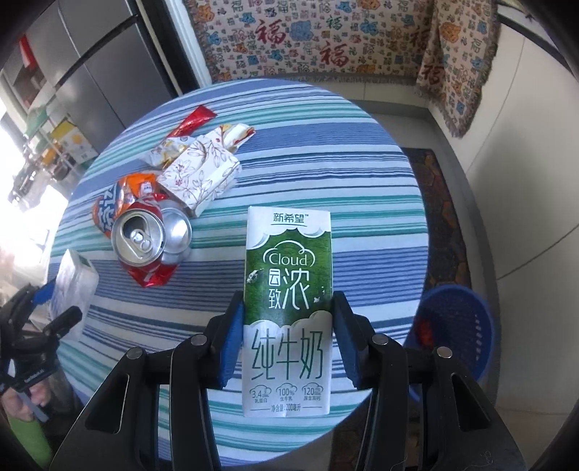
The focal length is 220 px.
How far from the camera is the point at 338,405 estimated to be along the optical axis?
14.3cm

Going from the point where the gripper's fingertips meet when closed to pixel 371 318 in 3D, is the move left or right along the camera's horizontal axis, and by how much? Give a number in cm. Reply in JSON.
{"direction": "right", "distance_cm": 7.1}

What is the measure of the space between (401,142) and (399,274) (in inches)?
35.20

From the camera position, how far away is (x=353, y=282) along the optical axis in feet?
0.616

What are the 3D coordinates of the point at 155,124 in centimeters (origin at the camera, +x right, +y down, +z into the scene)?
(-27.6, -24.2, 36.2)

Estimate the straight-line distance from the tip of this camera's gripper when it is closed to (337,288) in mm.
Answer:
72

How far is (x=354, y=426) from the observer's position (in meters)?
0.434

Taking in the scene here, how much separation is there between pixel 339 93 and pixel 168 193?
3.070 feet

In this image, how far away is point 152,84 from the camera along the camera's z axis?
694mm

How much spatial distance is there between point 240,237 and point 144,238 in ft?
0.309

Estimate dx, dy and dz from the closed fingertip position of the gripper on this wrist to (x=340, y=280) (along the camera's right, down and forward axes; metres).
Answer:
(0.046, -0.001, 0.061)

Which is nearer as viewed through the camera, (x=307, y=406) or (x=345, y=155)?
(x=307, y=406)

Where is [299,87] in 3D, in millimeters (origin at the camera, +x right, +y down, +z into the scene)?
(22, -287, 347)

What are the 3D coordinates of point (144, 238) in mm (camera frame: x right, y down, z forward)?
(-120, -2, 161)

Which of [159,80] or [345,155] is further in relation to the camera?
[159,80]

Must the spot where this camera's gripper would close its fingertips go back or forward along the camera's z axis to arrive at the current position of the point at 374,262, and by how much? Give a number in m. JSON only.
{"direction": "forward", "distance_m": 0.064}

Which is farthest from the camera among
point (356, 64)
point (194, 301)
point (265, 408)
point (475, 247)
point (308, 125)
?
point (356, 64)

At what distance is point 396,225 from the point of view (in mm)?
206

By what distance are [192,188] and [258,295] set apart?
14.9cm

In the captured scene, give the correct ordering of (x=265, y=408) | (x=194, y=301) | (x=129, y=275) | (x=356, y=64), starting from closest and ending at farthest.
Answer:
(x=265, y=408) → (x=194, y=301) → (x=129, y=275) → (x=356, y=64)

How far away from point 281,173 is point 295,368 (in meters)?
0.206

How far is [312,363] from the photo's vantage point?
10.5 cm

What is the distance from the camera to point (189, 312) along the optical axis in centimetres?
19.1

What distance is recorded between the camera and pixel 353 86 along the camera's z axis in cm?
77.7

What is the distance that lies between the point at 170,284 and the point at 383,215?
23.1 cm

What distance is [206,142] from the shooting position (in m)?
0.227

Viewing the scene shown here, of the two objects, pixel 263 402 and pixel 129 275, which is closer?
pixel 263 402
